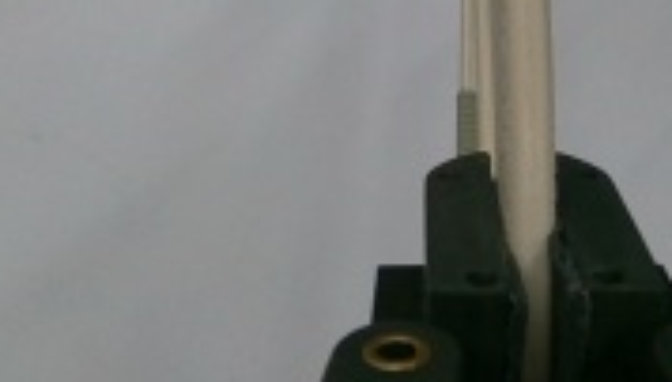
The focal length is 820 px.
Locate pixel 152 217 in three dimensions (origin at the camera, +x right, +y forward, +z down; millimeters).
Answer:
(-65, 304, 9)

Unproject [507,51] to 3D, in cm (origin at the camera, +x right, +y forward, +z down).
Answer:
(2.1, 9.7, -1.7)

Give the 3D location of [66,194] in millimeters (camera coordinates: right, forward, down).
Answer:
(-99, 315, 1)

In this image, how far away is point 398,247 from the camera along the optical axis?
0.930ft

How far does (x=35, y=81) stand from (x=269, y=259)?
5.53 inches

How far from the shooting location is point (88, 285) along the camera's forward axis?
289mm

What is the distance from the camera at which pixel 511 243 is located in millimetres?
88

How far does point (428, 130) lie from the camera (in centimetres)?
31.6

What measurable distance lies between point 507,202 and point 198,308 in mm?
202

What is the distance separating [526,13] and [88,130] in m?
0.27

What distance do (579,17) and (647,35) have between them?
0.03 metres

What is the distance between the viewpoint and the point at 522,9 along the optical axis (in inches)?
3.83

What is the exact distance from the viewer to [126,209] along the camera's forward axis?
1.008 ft

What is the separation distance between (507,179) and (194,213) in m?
0.22

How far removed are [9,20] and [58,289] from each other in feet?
0.49

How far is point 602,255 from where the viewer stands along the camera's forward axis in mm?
81

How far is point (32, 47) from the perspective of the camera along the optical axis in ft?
1.21

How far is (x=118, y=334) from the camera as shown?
27.6 cm
